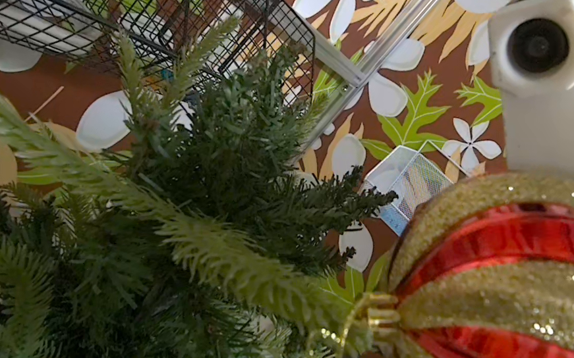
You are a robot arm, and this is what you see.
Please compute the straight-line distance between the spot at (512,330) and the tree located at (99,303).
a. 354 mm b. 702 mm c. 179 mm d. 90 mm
c
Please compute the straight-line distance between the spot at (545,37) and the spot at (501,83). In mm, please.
21 mm
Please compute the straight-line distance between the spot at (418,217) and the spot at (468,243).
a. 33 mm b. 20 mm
b
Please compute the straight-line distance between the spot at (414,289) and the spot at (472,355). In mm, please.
19 mm
